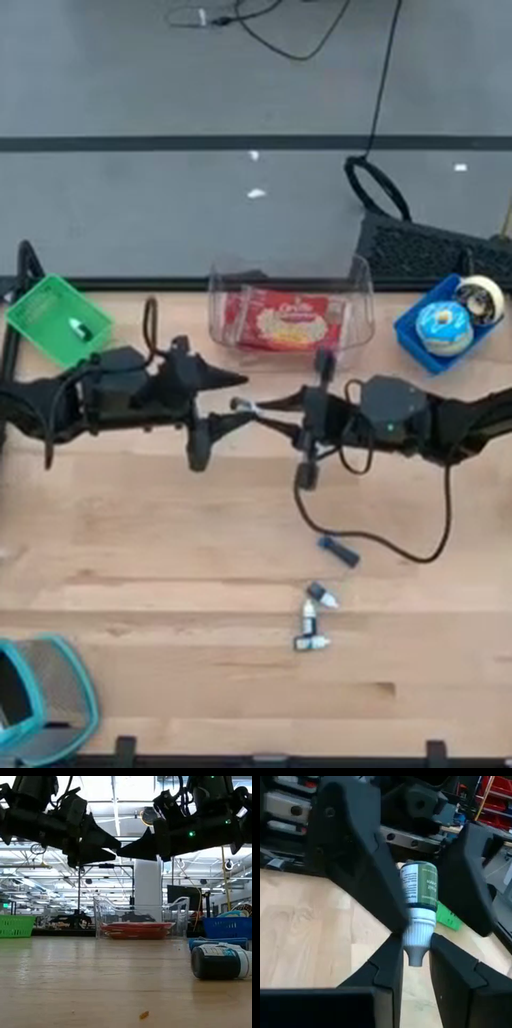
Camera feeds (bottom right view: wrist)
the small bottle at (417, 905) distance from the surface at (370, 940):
26.9cm.
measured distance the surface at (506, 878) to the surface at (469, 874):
337.2cm.
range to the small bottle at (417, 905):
10.7cm.
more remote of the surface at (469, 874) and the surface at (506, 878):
The surface at (506, 878).
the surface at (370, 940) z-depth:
36.6cm.
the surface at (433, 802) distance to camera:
16.8cm.
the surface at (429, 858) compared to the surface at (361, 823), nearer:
The surface at (361, 823).
